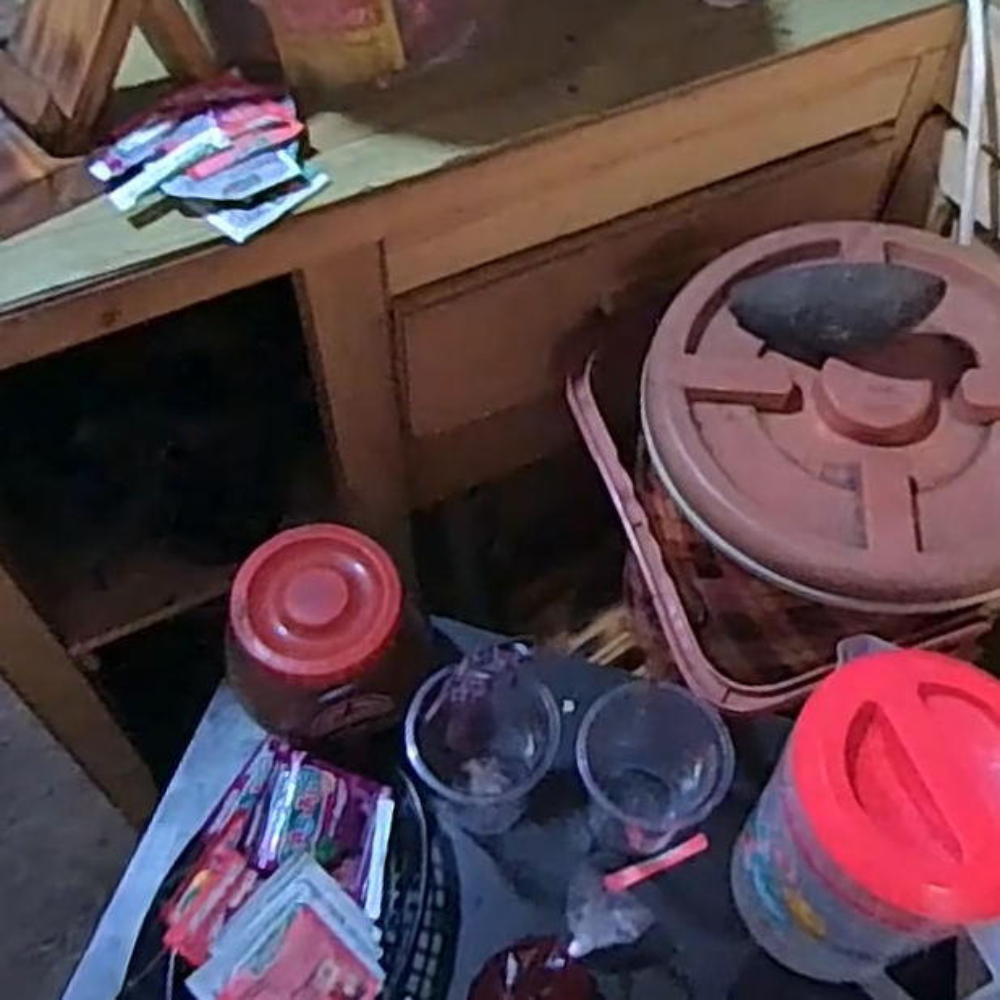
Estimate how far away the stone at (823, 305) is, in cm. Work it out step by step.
Edge pixels: (728, 306), (944, 294)
Actual size ≈ 13.3 cm
Size in the image = √((944 − 728)² + (306 − 294)²) = 216 px
Focal length ≈ 1060 px
Depth = focal length × actual size ÷ size in the image = 1060 × 13.3 ÷ 216 = 65.3 cm
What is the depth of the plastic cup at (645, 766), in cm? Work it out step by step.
Edge pixels: (645, 678), (645, 855)
Actual size ≈ 11.2 cm
Size in the image = 855 − 678 = 177 px
Depth = focal length × actual size ÷ size in the image = 1060 × 11.2 ÷ 177 = 67.1 cm
